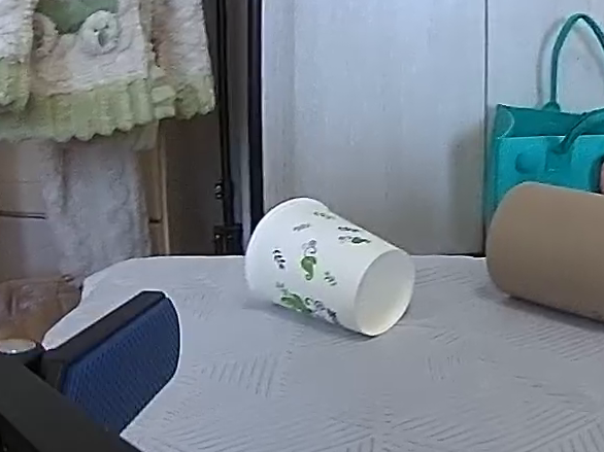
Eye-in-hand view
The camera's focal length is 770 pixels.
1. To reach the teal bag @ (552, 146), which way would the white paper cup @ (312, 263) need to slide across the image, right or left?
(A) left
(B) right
(B)
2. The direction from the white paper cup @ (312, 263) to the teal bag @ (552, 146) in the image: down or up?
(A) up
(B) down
(A)
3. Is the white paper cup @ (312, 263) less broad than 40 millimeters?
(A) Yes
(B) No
(B)
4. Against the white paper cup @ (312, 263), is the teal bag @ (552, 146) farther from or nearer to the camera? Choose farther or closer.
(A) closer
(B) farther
(B)
